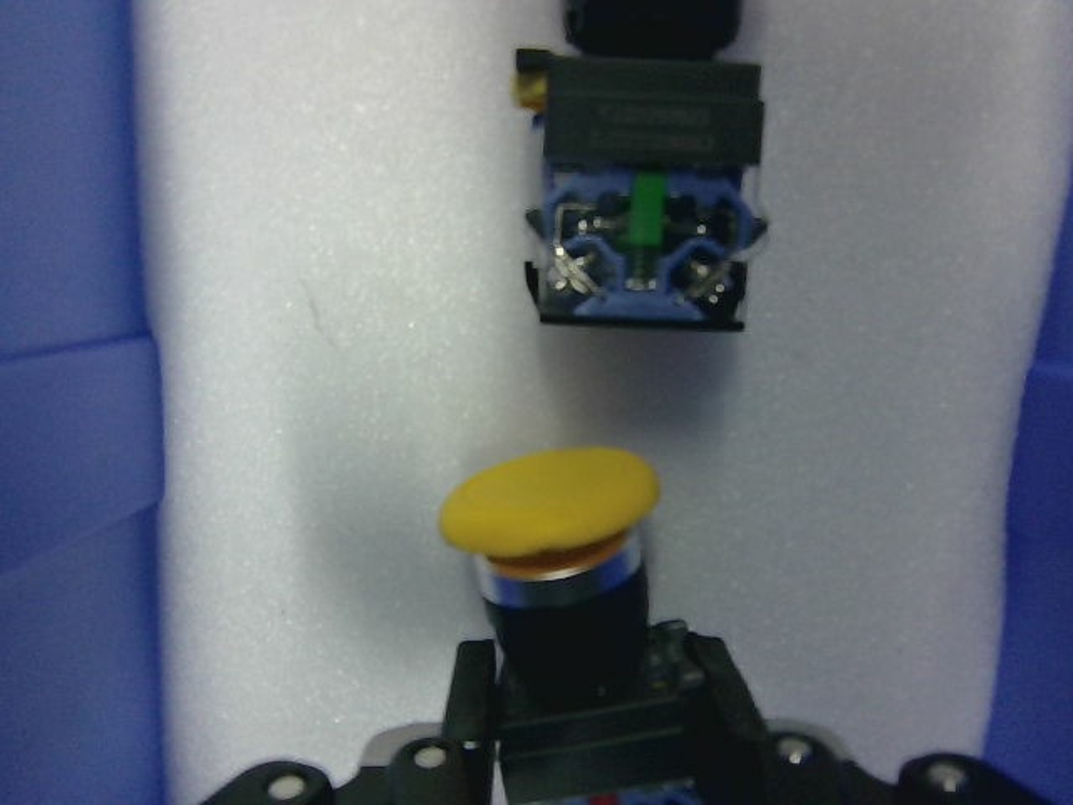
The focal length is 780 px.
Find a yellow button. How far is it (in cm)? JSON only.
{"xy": [557, 498], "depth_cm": 13.4}
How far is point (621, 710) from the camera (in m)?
0.13
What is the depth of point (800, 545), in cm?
16.0
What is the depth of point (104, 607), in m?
0.14
